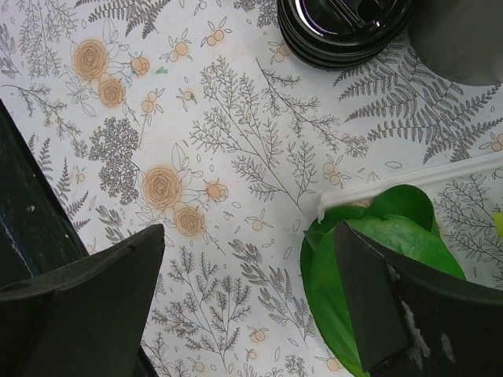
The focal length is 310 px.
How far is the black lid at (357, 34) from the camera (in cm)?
19.8
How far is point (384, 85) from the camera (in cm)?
23.9
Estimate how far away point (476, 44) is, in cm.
17.9
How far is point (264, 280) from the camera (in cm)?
27.1
